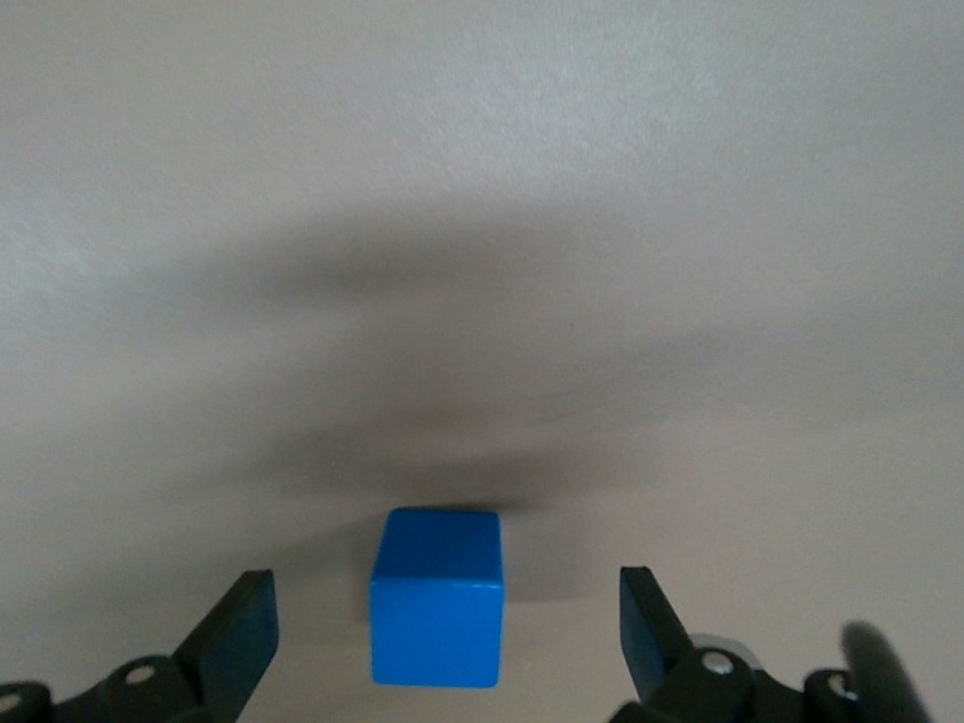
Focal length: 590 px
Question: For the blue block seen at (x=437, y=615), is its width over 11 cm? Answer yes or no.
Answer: no

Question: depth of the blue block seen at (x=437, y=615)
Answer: Maybe 0.217 m.

